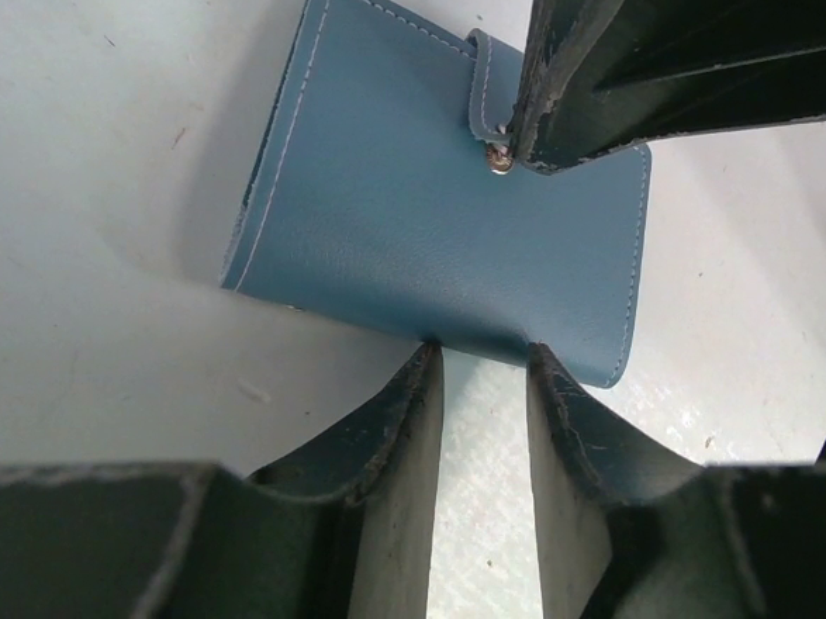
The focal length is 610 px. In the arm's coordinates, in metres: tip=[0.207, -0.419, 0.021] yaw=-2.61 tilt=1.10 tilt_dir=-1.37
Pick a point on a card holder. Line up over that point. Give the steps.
Card holder: at (431, 249)
Going straight down, the gripper lands at: (483, 355)
Gap right in the image ≈ -0.017 m
Gap up in the image ≈ 0.025 m
Image right, in the arm's axes = (cos(yaw), sin(yaw)) = (cos(-2.61), sin(-2.61)) = (-0.862, -0.507)
Image up, in the arm's axes = (-sin(yaw), cos(yaw)) = (0.507, -0.862)
Move = gap right × image right + gap up × image up = -0.017 × (-0.862, -0.507) + 0.025 × (0.507, -0.862) = (0.027, -0.013) m
Target = tip + move = (0.207, -0.419) + (0.027, -0.013) = (0.234, -0.432) m
Distance to move = √(0.027² + (-0.013)²) = 0.030 m
Lined up before moving (within 0.02 m)? 0.030 ≥ 0.02, so no
